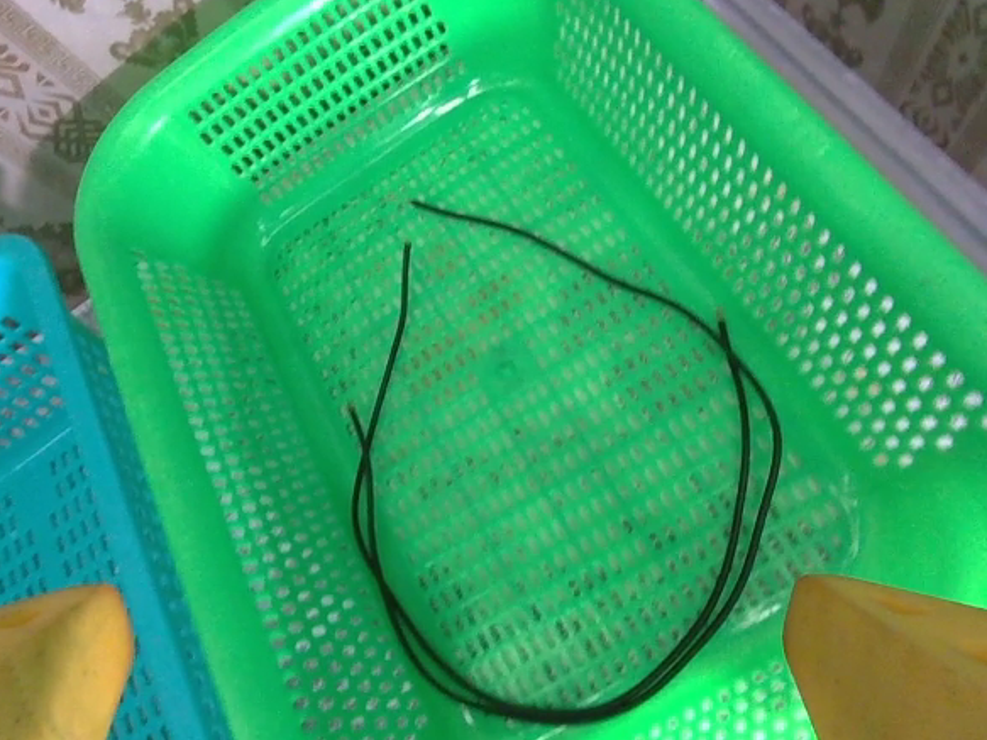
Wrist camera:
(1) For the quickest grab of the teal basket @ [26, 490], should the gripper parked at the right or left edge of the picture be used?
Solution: left
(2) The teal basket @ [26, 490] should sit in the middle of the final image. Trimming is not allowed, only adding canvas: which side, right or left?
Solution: left
